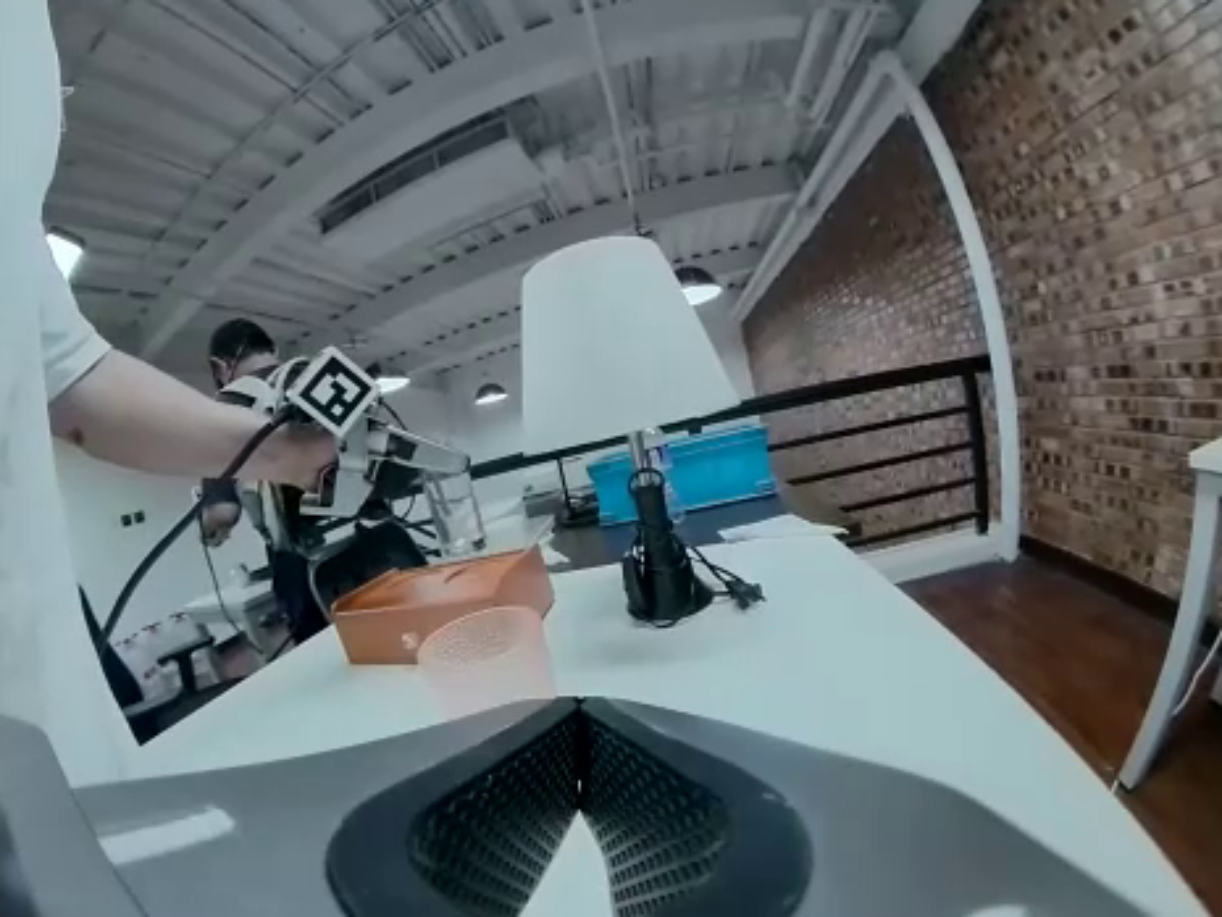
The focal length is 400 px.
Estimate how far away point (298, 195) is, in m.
1.64
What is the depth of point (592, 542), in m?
0.80
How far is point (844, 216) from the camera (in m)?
2.25
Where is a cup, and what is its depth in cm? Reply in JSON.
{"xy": [476, 647], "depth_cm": 25.9}
